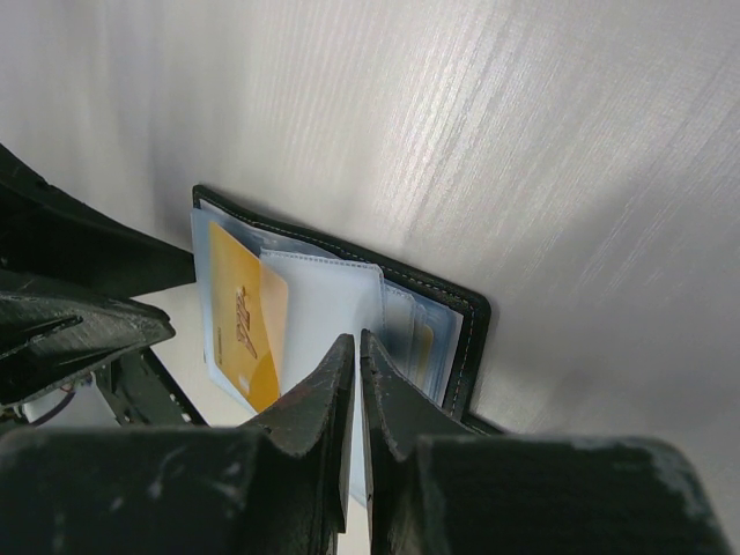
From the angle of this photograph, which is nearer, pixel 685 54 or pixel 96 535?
pixel 96 535

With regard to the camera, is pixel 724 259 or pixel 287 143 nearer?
pixel 724 259

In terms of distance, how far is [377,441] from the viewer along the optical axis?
0.070m

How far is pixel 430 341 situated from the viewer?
14.1 centimetres

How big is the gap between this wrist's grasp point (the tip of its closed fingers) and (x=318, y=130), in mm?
73

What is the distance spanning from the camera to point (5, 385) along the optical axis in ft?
0.631

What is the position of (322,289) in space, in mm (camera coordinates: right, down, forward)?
(-17, 3, 157)

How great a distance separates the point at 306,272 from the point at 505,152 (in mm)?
77

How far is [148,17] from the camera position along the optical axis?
20.8cm

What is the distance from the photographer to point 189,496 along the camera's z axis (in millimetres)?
31

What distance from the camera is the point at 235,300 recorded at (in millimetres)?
188

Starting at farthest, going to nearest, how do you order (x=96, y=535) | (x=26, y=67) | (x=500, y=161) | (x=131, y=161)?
1. (x=26, y=67)
2. (x=131, y=161)
3. (x=500, y=161)
4. (x=96, y=535)

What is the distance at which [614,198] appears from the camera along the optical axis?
100mm

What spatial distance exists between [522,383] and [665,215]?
5.7 centimetres

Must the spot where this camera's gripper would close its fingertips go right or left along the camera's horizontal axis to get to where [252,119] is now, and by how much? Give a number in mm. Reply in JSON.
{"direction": "left", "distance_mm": 42}

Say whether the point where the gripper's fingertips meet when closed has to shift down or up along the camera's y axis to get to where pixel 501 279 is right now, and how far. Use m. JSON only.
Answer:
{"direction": "up", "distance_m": 0.021}

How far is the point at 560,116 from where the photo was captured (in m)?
0.103

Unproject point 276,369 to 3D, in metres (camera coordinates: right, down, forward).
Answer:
(-0.038, 0.036, 0.184)

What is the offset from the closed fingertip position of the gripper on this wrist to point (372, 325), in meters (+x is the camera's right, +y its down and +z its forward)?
(0.005, -0.006, 0.001)

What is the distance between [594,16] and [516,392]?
94 mm

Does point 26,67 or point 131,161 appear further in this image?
point 26,67

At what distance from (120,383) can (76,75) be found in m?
0.238

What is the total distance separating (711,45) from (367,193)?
93 mm

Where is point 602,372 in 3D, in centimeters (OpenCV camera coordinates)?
(5.8, 2.3, 11.2)

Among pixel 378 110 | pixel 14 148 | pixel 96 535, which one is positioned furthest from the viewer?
pixel 14 148

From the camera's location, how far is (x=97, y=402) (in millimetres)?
443

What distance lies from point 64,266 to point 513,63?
222 mm
